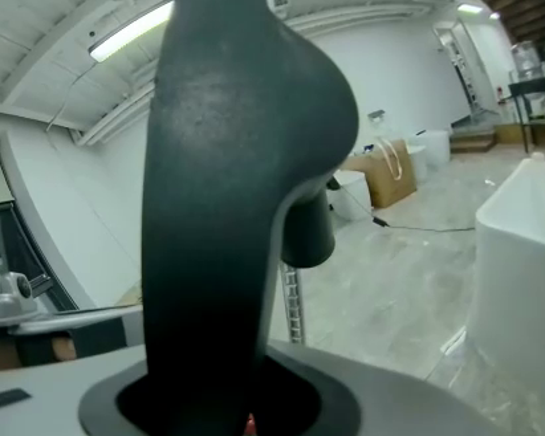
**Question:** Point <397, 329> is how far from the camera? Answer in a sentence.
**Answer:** The estimated depth of point <397, 329> from the camera is 913 mm.

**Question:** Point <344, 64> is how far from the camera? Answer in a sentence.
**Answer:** The estimated depth of point <344, 64> from the camera is 2587 mm.

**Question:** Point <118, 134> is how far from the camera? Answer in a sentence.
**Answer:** The estimated depth of point <118, 134> from the camera is 2214 mm.

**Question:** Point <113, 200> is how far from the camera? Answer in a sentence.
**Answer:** The estimated depth of point <113, 200> from the camera is 2120 mm.

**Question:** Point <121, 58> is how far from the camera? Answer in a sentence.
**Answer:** The estimated depth of point <121, 58> from the camera is 1457 mm.

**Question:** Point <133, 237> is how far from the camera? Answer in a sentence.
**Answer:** The estimated depth of point <133, 237> from the camera is 2216 mm.

